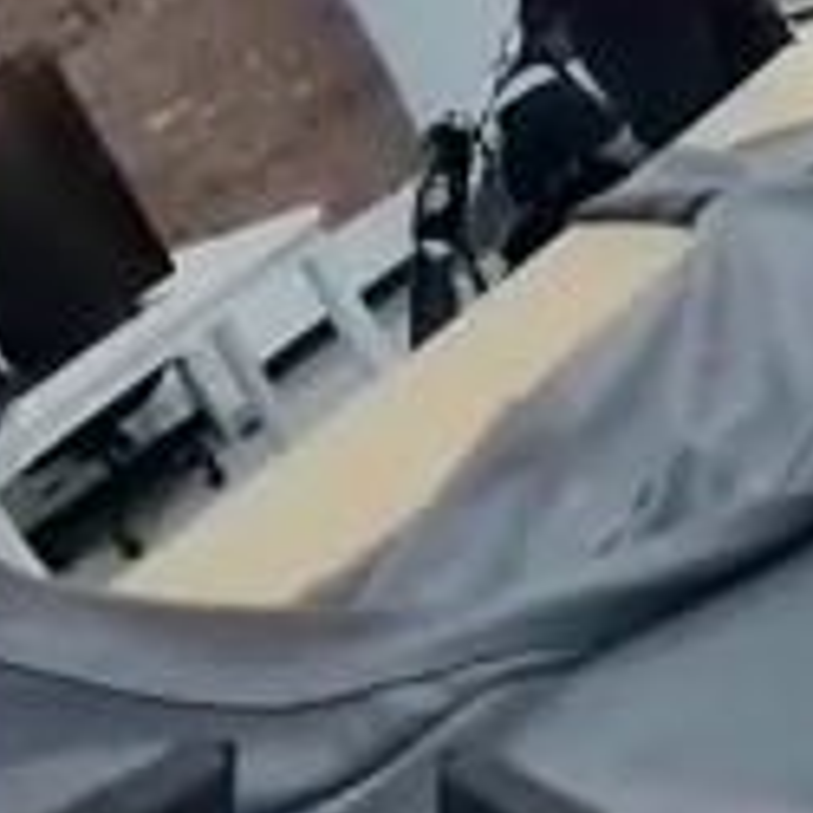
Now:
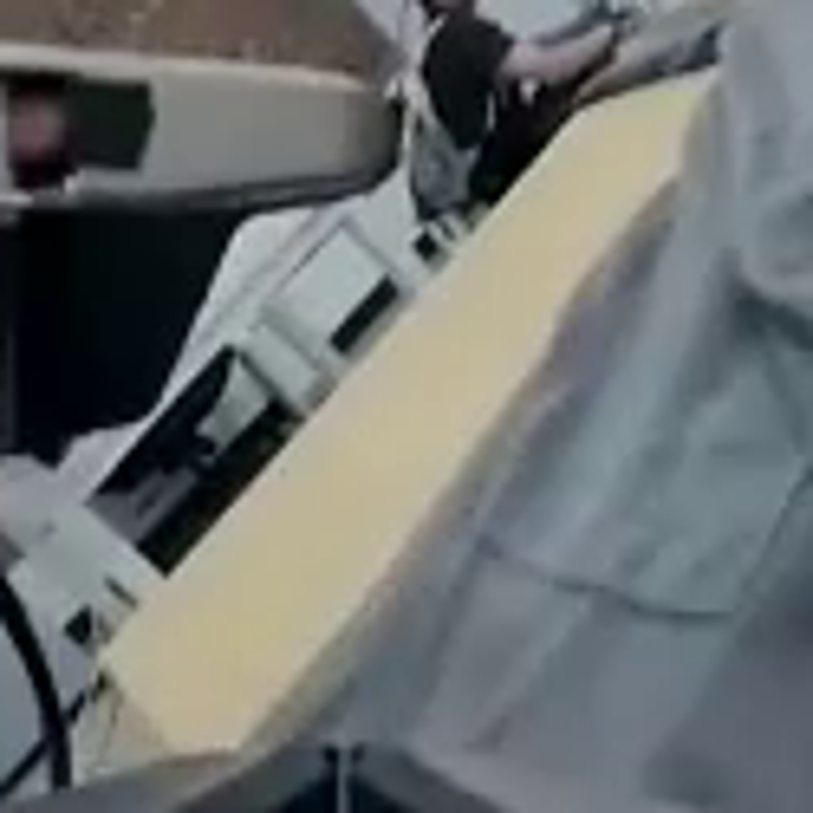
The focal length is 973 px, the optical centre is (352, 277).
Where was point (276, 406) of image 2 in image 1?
[201, 417]
